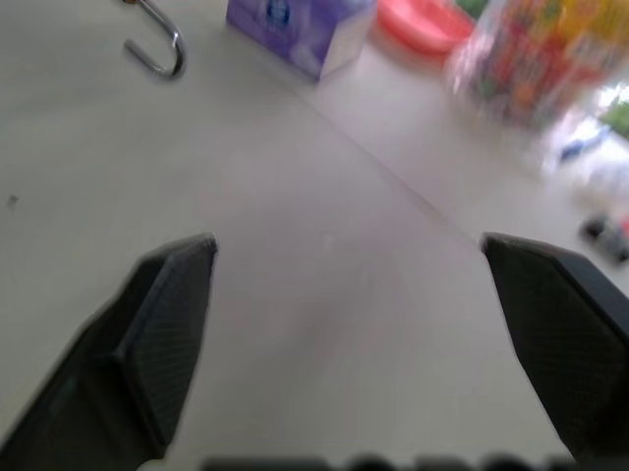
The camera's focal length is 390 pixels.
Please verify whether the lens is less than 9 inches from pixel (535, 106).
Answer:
No.
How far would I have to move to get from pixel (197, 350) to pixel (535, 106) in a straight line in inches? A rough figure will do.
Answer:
About 18 inches.
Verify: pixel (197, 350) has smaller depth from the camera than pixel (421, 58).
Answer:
Yes.
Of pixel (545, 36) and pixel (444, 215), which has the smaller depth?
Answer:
Pixel (444, 215).
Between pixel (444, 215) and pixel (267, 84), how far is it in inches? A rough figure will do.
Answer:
About 8 inches.
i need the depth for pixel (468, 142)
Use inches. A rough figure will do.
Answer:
About 15 inches.
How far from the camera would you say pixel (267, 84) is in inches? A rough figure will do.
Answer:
About 14 inches.
